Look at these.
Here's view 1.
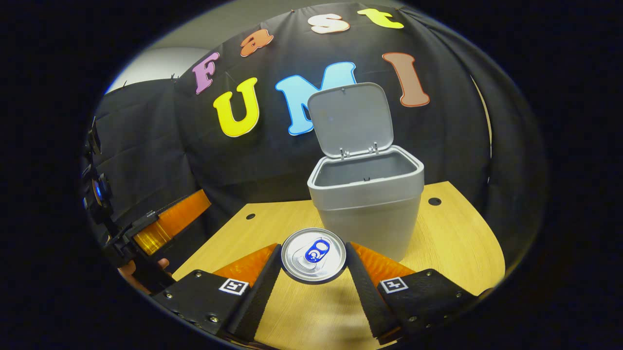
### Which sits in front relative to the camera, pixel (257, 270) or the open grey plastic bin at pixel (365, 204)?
pixel (257, 270)

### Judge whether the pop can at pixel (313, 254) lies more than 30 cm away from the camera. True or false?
false

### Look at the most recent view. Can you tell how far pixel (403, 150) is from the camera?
30.5 cm

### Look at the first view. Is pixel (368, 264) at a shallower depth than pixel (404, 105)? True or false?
true

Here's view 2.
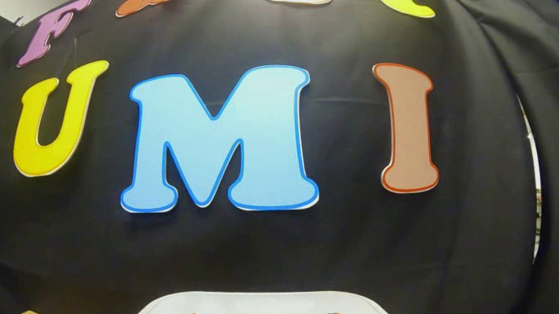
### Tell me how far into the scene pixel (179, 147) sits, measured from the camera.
41.9 cm

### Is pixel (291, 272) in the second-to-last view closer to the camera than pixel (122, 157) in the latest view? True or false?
true

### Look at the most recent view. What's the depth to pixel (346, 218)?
43.1 cm

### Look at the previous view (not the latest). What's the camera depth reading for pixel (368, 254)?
11.4 cm

